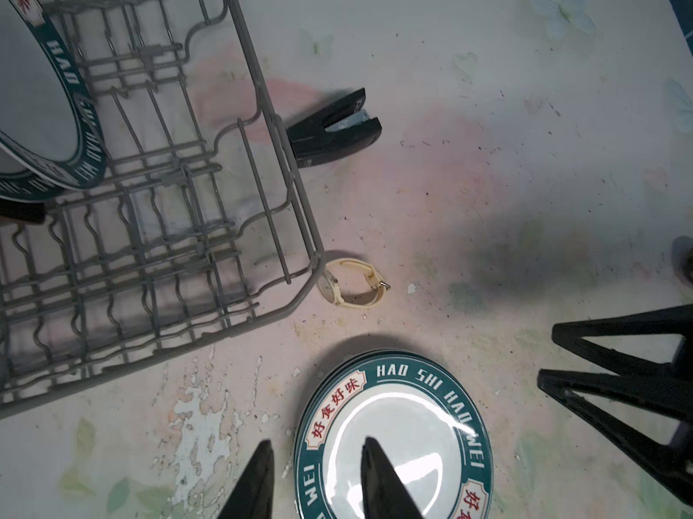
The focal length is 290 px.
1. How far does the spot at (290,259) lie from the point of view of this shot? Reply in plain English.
From the lens, the spot at (290,259) is about 284 millimetres away.
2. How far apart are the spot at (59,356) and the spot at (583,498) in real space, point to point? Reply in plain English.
The vector from the spot at (59,356) to the spot at (583,498) has a length of 523 millimetres.
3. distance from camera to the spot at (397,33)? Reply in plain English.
The z-distance from the camera to the spot at (397,33) is 371 millimetres.
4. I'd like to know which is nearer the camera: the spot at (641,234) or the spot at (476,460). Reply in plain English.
The nearer to the camera, of the spot at (641,234) and the spot at (476,460), is the spot at (476,460).
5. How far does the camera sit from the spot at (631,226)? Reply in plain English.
The spot at (631,226) has a depth from the camera of 410 millimetres.
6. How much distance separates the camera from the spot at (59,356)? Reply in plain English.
Measured from the camera, the spot at (59,356) is 212 millimetres away.
